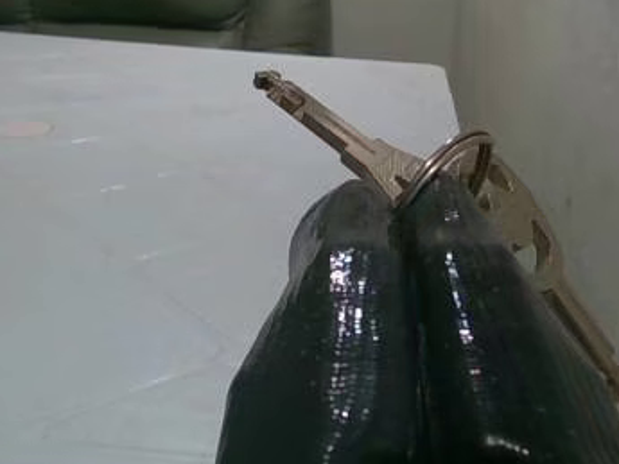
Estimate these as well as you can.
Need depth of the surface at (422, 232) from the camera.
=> Approximately 8.1 centimeters.
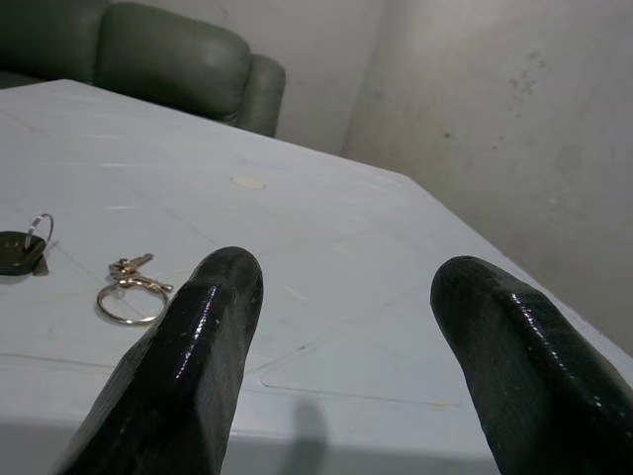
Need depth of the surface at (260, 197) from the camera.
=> Approximately 48.3 centimeters.
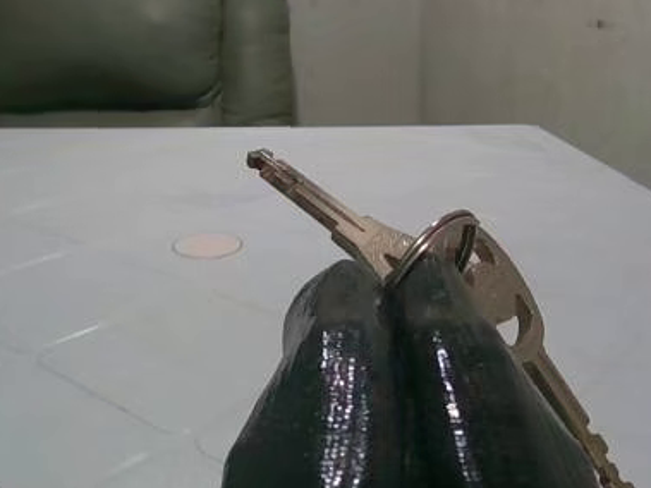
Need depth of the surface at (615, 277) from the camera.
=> Approximately 42.4 centimeters.
